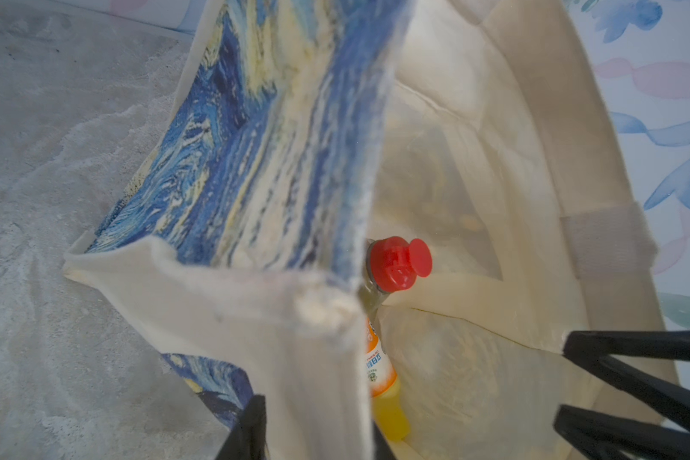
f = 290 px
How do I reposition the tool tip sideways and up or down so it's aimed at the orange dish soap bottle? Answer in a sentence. To line the gripper up with the orange dish soap bottle, it should move 2.0 inches right and 0.4 inches up.
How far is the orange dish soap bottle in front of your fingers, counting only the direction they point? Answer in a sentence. Ignoring sideways offset, the orange dish soap bottle is ahead of the fingertips along the gripper's axis by 2.8 inches.
